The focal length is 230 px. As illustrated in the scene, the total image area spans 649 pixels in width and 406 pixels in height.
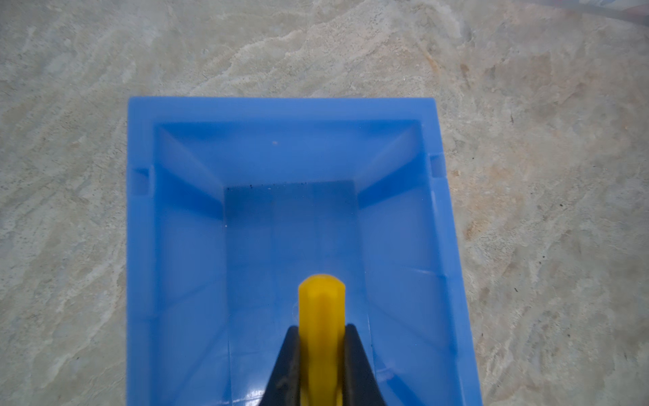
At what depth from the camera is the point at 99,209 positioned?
0.20 meters

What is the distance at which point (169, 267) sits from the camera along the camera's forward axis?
4.35 inches

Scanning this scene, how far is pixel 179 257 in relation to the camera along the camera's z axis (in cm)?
12.1

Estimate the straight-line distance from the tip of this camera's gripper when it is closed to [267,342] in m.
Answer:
0.13

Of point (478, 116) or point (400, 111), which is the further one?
point (478, 116)

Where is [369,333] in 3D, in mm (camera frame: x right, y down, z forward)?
(46, 112, 214)

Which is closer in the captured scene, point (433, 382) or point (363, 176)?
point (433, 382)

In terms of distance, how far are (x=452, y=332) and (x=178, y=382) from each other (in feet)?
0.45

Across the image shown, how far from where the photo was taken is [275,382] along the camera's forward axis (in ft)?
0.20

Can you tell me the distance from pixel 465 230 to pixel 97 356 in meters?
0.35

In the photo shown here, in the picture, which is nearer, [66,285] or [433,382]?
[433,382]

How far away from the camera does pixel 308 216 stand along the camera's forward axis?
0.22m

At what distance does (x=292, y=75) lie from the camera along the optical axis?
0.780 feet

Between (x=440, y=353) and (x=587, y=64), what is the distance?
0.42 metres

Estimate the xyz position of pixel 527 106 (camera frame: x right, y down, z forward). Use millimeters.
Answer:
(255, -115, 278)

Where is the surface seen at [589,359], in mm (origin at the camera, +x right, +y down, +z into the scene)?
(293, 156, 247)

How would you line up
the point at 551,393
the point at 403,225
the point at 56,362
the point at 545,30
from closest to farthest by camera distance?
the point at 403,225, the point at 56,362, the point at 551,393, the point at 545,30

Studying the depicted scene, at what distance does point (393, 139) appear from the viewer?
146 mm

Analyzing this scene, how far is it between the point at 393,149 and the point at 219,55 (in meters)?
0.20

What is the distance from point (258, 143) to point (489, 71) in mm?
305

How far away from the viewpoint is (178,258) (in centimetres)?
12.0

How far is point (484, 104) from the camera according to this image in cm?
26.9

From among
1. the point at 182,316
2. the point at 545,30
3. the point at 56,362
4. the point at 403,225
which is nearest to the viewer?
the point at 182,316

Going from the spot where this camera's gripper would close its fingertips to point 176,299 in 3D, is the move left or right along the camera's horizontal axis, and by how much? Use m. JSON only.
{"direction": "left", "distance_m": 0.072}

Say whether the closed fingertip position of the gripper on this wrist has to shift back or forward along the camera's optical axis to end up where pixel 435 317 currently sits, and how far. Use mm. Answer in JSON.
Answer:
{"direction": "forward", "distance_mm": 30}

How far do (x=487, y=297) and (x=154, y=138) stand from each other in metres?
0.31

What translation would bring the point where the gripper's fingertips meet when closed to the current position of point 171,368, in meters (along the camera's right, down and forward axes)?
(-0.069, 0.020, 0.012)
